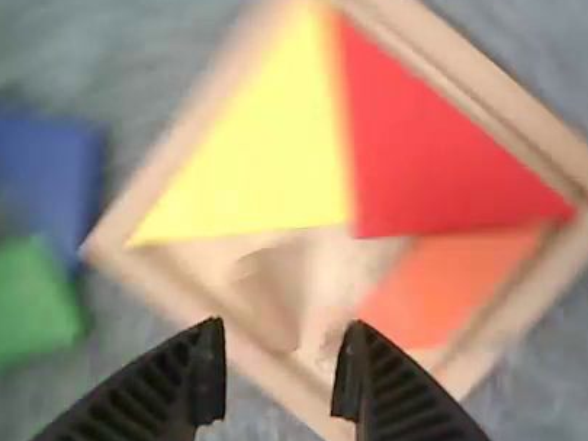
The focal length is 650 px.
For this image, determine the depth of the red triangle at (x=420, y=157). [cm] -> about 19.8 centimeters
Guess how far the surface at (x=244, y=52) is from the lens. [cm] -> about 19.5 centimeters
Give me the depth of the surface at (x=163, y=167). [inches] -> about 7.8 inches
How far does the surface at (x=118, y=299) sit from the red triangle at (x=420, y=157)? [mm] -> about 106 millimeters
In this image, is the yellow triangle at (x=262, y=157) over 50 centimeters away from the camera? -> no
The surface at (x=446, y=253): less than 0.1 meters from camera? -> no
